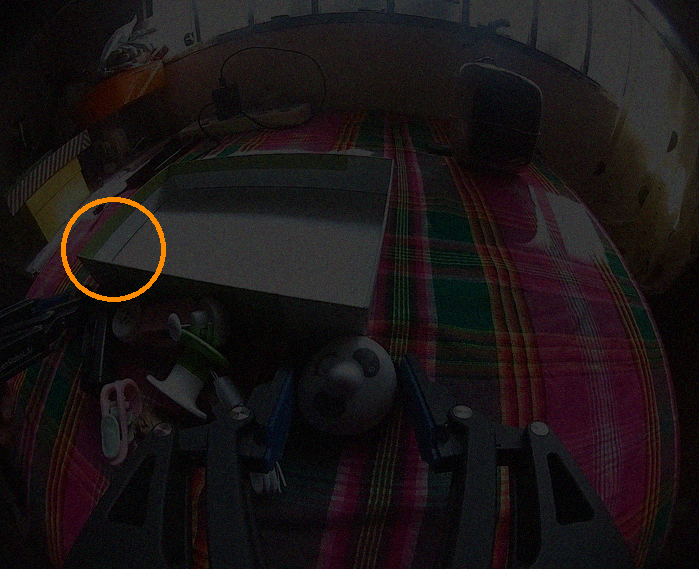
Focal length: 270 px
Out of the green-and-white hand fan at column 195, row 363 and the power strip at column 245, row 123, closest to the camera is the green-and-white hand fan.
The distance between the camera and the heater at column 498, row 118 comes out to 21 cm.
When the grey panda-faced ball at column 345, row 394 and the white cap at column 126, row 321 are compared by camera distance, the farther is the white cap.
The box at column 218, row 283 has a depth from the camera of 11 cm.
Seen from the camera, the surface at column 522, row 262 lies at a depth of 17 cm.
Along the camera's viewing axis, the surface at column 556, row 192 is 26 cm out.
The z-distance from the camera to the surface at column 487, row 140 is 24 cm.
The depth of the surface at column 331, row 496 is 9 cm.
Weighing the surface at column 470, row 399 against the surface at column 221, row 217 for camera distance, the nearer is the surface at column 470, row 399.
